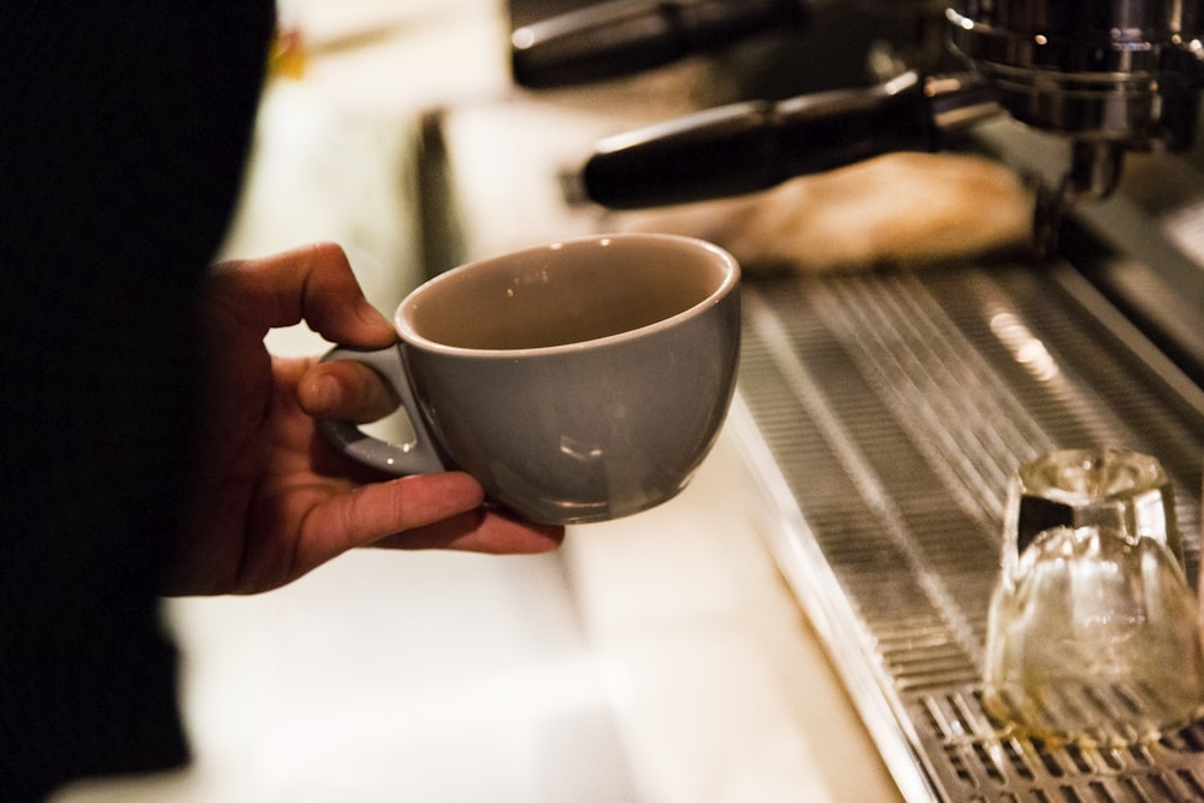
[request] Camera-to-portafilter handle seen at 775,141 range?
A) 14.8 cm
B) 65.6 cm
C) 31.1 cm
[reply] B) 65.6 cm
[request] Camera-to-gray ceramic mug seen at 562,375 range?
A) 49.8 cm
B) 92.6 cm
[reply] A) 49.8 cm
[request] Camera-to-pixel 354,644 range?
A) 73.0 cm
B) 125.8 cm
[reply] A) 73.0 cm
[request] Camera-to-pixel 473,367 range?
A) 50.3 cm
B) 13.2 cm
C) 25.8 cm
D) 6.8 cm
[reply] A) 50.3 cm
